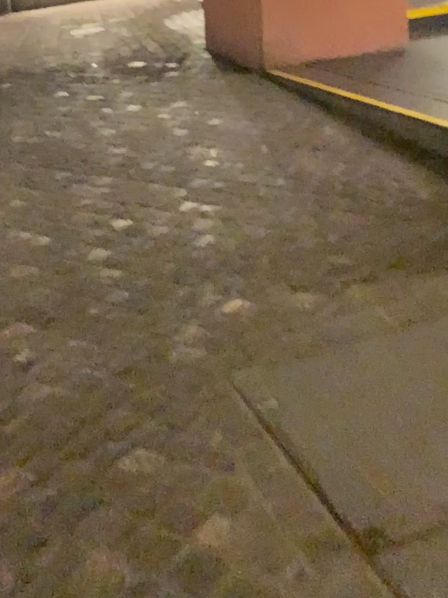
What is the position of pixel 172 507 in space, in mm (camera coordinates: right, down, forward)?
(-110, 436, 2066)

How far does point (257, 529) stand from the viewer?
6.47ft

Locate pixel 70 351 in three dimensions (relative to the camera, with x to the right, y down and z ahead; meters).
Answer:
(-0.44, 0.15, 2.72)

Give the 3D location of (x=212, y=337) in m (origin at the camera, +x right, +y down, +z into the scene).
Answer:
(-0.03, 0.11, 2.69)

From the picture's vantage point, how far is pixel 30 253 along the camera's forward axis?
3.40m

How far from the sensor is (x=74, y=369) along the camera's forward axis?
8.63 feet

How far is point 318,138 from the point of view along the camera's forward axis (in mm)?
4146

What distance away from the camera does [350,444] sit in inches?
85.8

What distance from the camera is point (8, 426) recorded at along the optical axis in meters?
2.41

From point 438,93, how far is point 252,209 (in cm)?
138

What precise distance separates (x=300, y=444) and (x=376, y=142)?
2.11 m

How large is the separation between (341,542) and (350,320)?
0.89 metres

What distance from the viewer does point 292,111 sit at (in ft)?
15.1

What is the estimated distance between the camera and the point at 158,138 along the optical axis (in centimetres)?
440

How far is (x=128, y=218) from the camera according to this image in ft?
11.7
